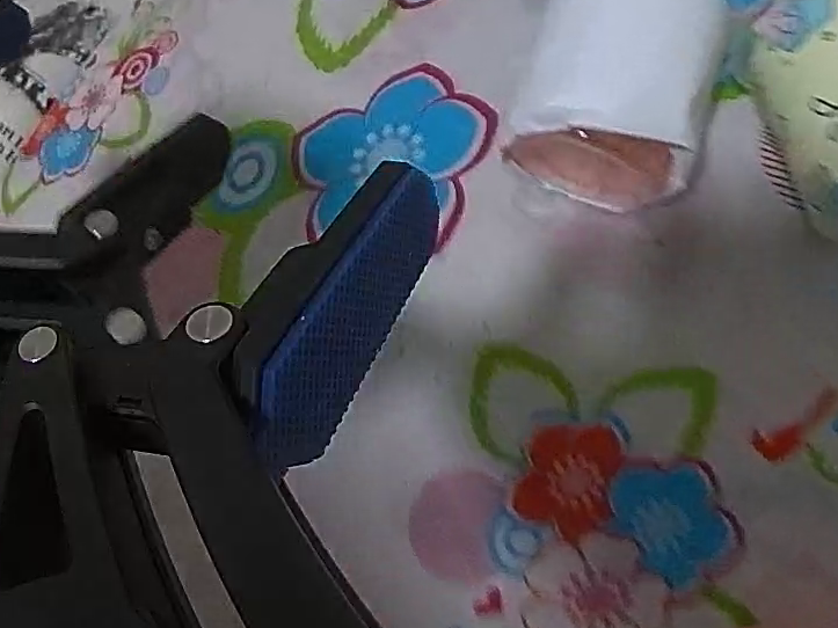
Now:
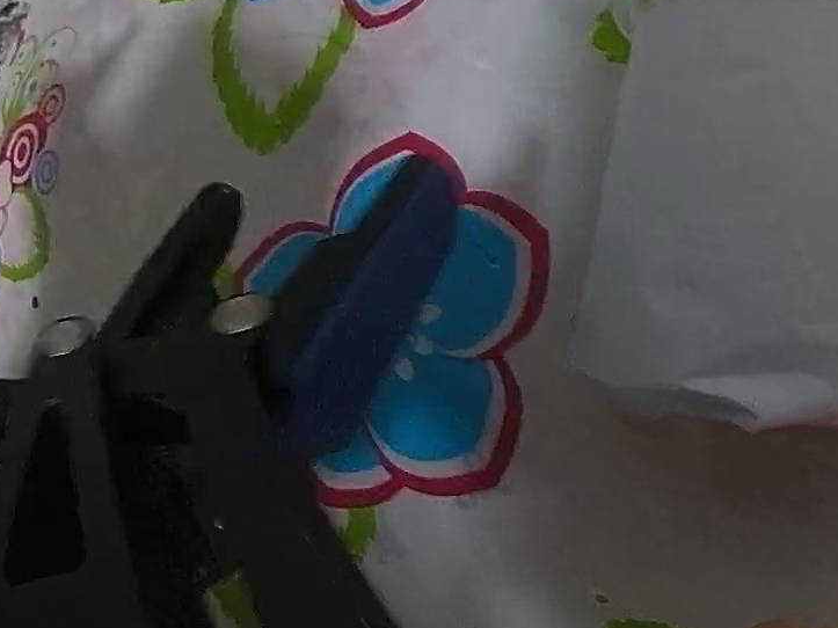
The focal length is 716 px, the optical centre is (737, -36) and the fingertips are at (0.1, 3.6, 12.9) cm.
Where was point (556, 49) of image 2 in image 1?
[522, 25]
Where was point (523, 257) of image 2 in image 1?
[481, 126]
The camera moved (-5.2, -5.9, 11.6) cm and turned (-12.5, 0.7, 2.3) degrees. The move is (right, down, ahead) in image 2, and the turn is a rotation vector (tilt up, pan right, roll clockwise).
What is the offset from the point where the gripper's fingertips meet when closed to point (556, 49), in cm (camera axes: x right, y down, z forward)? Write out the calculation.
In image 1: (522, 25)
Lens distortion: small
With the camera's turn undone = (522, 25) rotated by (12.5, -0.7, -2.3) degrees = (511, -123)
Shift in y = -123 - 49 = -172 px
Pixels from centre = -123 - (-36) = -87 px
Depth = (focal length · move down - pixels from centre · move ahead) / shift = (716 · (-5.9) - (-87) · 11.6) / (-172) = (-4224.4 - (-1009.2)) / (-172) = -3215.2 / (-172) = 18.7 cm
Right of the camera ≈ -4.9 cm
Down from the camera ≈ 2.3 cm
Offset = (right, down, depth) - fingertips = (-4.9, 2.3, 18.7) - (0.1, 3.6, 12.9) = (-5.0, -1.3, 5.8) cm
Would closing now pinch that exact spot? no
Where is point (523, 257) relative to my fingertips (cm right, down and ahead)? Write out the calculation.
In image 1: (481, 126)
Lens distortion: significant, but it mostly cancels in the depth
With the camera's turn undone = (481, 126) rotated by (12.5, -0.7, -2.3) degrees = (481, -22)
Shift in y = -22 - 257 = -279 px
Pixels from centre = -22 - (-36) = 14 px
Depth = (focal length · move down - pixels from centre · move ahead) / shift = (716 · (-5.9) - 14 · 11.6) / (-279) = (-4224.4 - 162.4) / (-279) = -4386.8 / (-279) = 15.7 cm
Right of the camera ≈ -5.2 cm
Down from the camera ≈ 7.1 cm
Offset = (right, down, depth) - fingertips = (-5.2, 7.1, 15.7) - (0.1, 3.6, 12.9) = (-5.3, 3.5, 2.8) cm
Would closing now pinch that exact spot? no
